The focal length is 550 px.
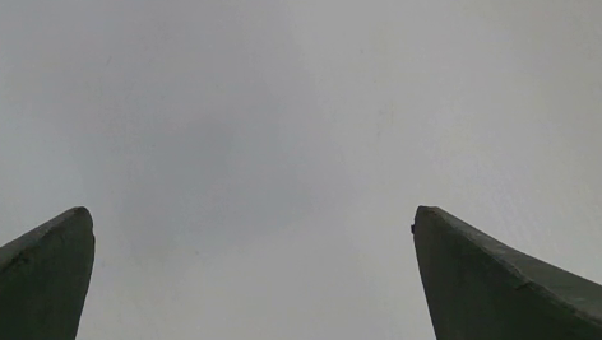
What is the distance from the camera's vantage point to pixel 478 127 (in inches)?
10.37

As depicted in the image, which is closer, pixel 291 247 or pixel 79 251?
pixel 79 251

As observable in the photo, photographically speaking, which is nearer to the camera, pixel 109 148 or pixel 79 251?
pixel 79 251

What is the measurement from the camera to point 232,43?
0.915 ft

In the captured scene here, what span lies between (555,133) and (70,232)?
0.718 feet

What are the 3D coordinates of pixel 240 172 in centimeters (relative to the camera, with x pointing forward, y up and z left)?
(27.3, -0.1, 3.1)

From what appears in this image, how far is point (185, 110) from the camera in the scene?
0.912 feet

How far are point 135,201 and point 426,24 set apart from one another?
0.169 metres

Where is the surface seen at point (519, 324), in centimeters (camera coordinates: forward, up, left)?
(9.4, -2.6, -3.6)

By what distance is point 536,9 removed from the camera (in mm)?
266

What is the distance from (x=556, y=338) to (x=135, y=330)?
22.9 cm

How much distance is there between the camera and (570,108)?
0.854ft

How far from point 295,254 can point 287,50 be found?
3.98 inches

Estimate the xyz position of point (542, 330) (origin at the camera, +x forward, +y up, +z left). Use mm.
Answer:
(87, -24, -37)

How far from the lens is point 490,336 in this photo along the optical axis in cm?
10.5

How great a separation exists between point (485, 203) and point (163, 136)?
159 mm

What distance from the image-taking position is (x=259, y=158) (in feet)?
0.893

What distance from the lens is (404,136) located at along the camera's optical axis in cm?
26.6

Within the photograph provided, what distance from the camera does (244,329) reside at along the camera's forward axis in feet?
0.871

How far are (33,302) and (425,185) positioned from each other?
0.194 metres

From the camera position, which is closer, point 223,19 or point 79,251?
point 79,251
